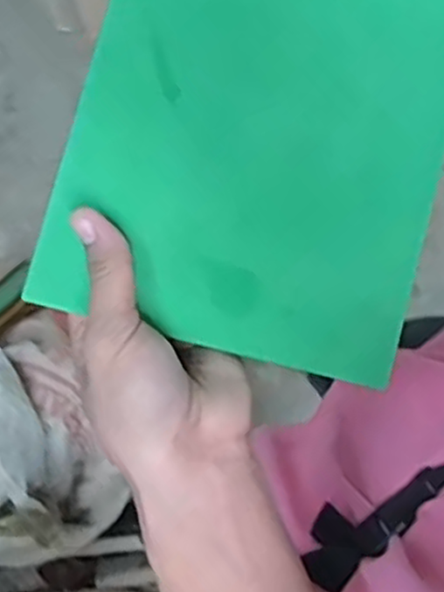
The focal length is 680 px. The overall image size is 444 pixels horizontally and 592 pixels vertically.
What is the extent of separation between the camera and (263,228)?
309mm

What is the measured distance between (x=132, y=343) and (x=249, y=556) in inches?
3.86

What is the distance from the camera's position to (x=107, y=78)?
287 mm

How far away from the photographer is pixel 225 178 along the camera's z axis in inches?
11.96

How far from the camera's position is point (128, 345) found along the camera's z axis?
27.4 centimetres

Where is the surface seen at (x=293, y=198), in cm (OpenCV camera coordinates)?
(3.3, -4.5, 31.0)

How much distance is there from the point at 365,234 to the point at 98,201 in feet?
0.403

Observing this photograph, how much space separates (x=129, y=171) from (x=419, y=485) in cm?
25.9

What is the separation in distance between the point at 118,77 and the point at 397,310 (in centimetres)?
16.6

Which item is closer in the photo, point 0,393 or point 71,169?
point 71,169

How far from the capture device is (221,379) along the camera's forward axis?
0.972 feet

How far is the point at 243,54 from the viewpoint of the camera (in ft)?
0.976

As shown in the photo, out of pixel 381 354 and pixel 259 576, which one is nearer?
pixel 259 576

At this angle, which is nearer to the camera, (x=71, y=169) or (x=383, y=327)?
(x=71, y=169)

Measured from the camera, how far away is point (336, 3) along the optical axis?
0.304 metres

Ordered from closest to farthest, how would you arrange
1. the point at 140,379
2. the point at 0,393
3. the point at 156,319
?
the point at 140,379 < the point at 156,319 < the point at 0,393

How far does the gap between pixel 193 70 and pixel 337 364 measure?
14.9 cm

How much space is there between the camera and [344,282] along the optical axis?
1.032 feet

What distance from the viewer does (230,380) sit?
29.7 centimetres

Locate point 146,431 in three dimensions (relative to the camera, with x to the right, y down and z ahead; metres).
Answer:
(-0.029, 0.052, 0.275)

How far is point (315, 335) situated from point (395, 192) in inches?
3.04

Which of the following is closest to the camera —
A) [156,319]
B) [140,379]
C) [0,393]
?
[140,379]

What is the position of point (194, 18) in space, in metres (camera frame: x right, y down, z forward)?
(-0.012, -0.123, 0.291)
